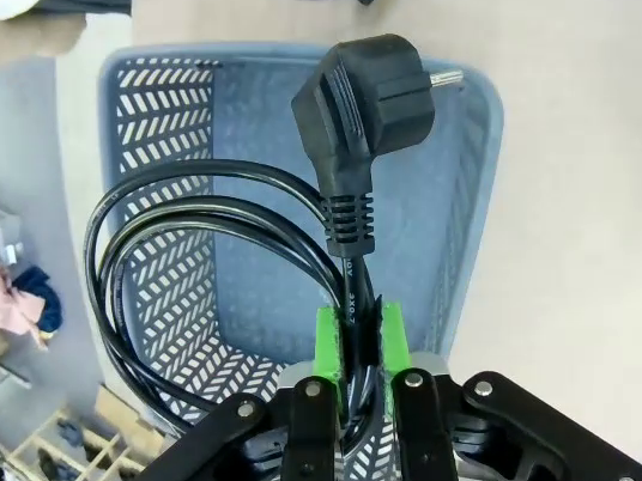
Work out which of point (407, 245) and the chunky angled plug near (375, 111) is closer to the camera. the chunky angled plug near (375, 111)
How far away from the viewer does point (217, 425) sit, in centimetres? 9.6 centimetres
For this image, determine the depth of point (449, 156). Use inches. 12.0 inches
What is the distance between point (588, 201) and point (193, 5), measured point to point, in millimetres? 352 millimetres
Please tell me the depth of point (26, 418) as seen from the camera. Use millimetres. 3021 millimetres
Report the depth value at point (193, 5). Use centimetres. 31.4 centimetres
